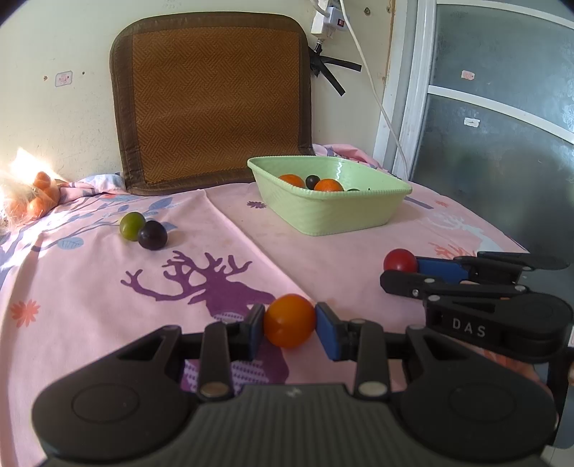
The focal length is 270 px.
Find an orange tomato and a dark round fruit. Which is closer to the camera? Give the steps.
Orange tomato: at (290, 320), depth ≈ 13.9 cm
Dark round fruit: at (152, 237), depth ≈ 21.9 cm
Compare the depths: 13.9 < 21.9
Closer to the camera: orange tomato
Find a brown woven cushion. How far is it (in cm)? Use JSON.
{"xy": [212, 91], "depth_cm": 40.4}
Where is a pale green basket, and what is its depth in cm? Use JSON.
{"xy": [315, 213], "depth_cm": 25.8}
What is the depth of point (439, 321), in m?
0.13
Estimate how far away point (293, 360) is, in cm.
14.8
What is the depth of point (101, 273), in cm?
18.6
